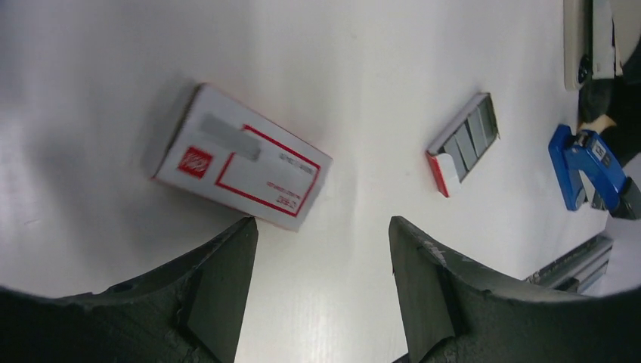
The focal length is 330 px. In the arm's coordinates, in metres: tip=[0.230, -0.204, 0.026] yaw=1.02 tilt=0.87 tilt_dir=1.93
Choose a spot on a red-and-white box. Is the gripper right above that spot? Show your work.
Red-and-white box: at (236, 160)
Where the gripper would land: (305, 215)
Gap right in the picture ≈ -0.033 m
Gap up in the picture ≈ 0.031 m
Picture right, in the arm's axes = (cos(yaw), sin(yaw)) = (cos(1.02), sin(1.02)) = (0.523, 0.852)
Picture up, in the arm's axes = (-sin(yaw), cos(yaw)) = (-0.852, 0.523)
Move = gap right × picture right + gap up × picture up = -0.033 × (0.523, 0.852) + 0.031 × (-0.852, 0.523) = (-0.044, -0.012) m
New position = tip + move = (0.230, -0.204) + (-0.044, -0.012) = (0.186, -0.216) m
Length of the move = √((-0.044)² + (-0.012)²) = 0.046 m
Lined up (within 0.02 m)? 0.046 ≥ 0.02, so no
